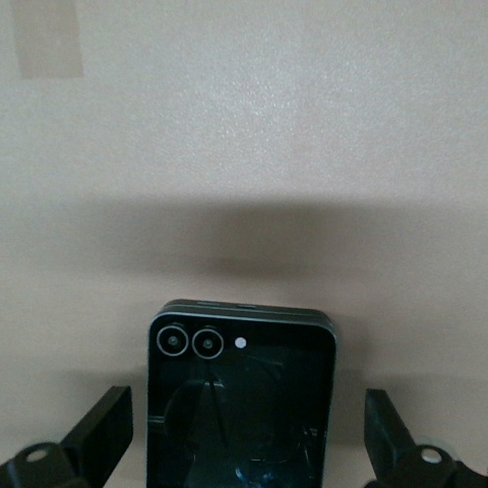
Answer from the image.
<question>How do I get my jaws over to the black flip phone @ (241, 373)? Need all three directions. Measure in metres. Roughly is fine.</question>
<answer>Move 0.00 metres to the left, 0.02 metres up and 0.02 metres back.</answer>
